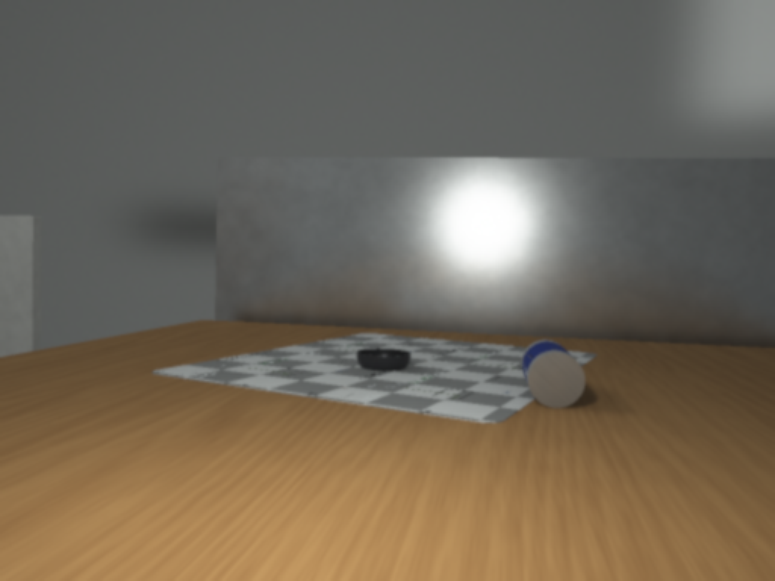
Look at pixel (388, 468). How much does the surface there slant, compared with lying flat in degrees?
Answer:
0 degrees
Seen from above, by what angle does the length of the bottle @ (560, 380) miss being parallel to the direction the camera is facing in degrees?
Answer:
8 degrees
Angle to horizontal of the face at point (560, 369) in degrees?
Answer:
90 degrees
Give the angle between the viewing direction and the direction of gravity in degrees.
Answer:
87 degrees
